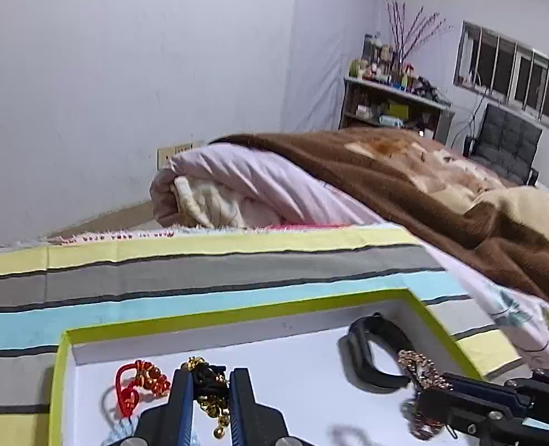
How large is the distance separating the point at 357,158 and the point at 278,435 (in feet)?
2.321

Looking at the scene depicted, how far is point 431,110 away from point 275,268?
2268 millimetres

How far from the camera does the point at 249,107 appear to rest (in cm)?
165.5

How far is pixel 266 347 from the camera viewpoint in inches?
9.41

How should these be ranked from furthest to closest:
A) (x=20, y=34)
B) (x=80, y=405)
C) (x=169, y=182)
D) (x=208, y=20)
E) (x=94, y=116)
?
(x=208, y=20) → (x=94, y=116) → (x=20, y=34) → (x=169, y=182) → (x=80, y=405)

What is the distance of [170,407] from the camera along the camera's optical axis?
84 millimetres

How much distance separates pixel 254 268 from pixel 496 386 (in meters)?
0.236

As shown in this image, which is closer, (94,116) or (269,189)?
(269,189)

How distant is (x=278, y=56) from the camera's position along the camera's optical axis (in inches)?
65.75

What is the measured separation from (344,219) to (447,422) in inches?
16.34

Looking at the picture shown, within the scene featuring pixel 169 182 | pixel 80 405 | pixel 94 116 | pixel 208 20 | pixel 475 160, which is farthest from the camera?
pixel 475 160

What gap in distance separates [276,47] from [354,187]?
51.90 inches

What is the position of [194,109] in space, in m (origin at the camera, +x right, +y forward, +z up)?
(-0.321, 1.397, 0.497)

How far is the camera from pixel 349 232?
428mm

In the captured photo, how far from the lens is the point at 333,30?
1958 mm

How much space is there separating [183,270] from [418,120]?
2.394 meters

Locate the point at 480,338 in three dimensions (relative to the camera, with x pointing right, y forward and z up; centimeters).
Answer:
(21.3, 28.7, -10.1)

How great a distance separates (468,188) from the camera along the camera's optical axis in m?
0.994

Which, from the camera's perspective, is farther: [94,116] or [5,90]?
[94,116]

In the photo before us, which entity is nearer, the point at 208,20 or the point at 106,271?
the point at 106,271

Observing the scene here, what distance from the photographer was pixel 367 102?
239.8cm

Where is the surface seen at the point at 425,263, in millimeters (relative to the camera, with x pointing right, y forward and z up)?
(187, 395, -42)

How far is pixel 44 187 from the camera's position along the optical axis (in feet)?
3.254
